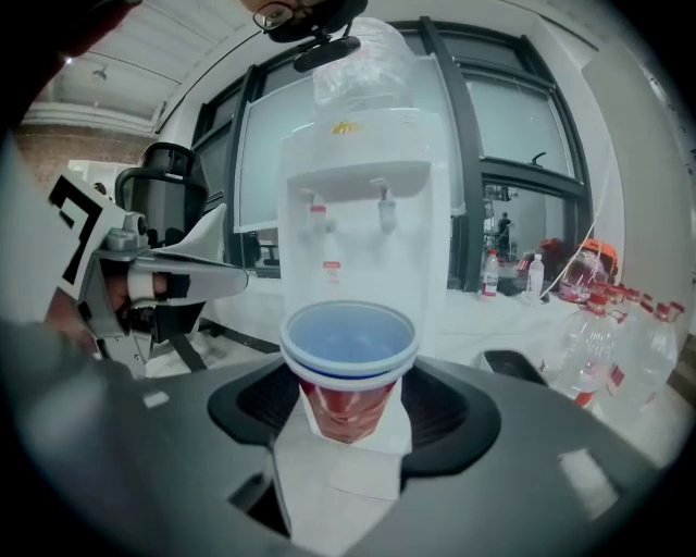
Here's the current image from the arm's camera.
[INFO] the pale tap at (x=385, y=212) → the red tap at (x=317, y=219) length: 10.8 centimeters
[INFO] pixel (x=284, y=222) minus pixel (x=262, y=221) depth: -84.7 centimeters
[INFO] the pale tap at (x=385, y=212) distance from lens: 22.3 centimeters
